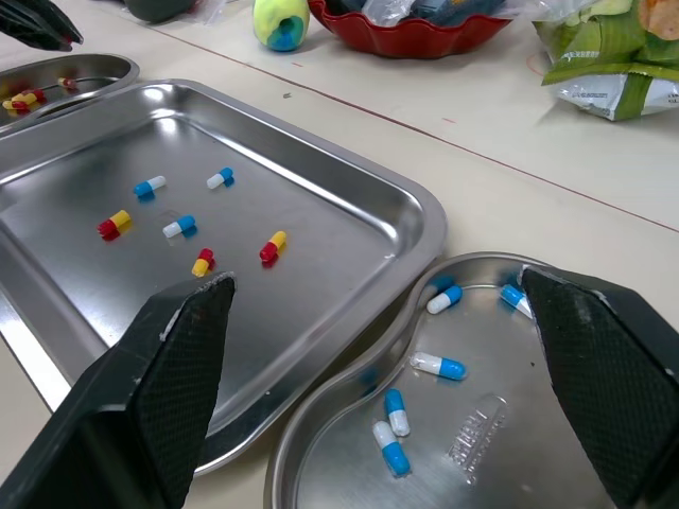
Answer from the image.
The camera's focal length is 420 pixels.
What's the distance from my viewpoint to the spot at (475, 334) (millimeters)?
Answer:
That's 199 millimeters.
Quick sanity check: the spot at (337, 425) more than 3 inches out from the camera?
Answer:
Yes
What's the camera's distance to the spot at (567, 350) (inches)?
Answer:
Close to 3.2 inches.
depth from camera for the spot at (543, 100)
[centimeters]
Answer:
36.9 centimeters.
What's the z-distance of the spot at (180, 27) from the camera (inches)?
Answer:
The depth is 21.1 inches.
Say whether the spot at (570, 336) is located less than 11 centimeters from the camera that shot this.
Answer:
Yes
